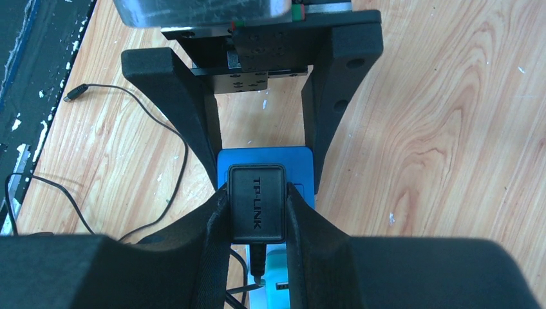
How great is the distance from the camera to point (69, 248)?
3.3 centimetres

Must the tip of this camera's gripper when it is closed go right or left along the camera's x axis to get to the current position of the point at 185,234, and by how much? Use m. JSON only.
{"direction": "left", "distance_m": 0.019}

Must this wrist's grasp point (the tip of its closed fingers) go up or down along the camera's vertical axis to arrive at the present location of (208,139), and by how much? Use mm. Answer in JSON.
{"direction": "up", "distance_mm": 27}

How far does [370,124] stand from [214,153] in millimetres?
148

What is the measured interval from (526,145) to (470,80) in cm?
6.9

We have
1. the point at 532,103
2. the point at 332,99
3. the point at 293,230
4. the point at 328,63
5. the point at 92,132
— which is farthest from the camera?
the point at 92,132

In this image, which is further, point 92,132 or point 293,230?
point 92,132

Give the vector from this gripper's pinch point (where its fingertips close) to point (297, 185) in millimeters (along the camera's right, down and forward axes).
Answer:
(22, 0, 16)

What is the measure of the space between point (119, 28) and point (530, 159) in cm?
40.1

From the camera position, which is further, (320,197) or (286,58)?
(320,197)

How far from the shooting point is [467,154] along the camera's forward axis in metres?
0.234

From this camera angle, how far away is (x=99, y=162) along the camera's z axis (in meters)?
0.283

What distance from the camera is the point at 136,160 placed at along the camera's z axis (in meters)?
0.277

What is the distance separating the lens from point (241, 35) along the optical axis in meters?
0.108

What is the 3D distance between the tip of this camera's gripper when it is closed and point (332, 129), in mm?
54

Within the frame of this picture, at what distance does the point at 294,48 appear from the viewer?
0.126 meters

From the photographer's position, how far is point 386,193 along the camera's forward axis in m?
0.241

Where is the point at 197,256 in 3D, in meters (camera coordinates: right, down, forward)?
(-0.019, 0.027, 0.072)

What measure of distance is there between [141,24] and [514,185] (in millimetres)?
289

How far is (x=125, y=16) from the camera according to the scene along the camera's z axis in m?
0.065

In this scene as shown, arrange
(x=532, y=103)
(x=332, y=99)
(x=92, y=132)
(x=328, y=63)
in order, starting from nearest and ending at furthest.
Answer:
(x=328, y=63)
(x=332, y=99)
(x=532, y=103)
(x=92, y=132)

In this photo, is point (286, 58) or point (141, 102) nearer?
point (286, 58)

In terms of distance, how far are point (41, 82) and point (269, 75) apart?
27.2 cm

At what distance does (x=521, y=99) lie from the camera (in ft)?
0.754

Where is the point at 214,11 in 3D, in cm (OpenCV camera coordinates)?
(-1.3, -3.3, 6.4)

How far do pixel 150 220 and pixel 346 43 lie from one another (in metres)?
0.245

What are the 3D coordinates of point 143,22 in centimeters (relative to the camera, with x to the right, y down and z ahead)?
(-3.0, -3.0, 6.4)
